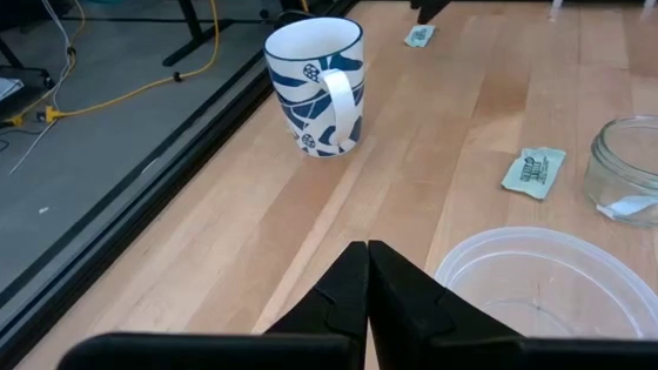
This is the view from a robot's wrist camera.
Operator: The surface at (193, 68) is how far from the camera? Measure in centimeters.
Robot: approximately 272.2 cm
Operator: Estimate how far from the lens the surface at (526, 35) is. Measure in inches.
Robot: approximately 19.7 in
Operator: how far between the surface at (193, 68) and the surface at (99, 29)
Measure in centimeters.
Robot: approximately 171.0 cm
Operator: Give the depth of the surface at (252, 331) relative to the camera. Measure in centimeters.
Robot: approximately 25.2 cm
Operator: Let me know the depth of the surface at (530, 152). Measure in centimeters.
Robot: approximately 33.9 cm
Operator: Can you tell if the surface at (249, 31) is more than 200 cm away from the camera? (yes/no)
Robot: yes
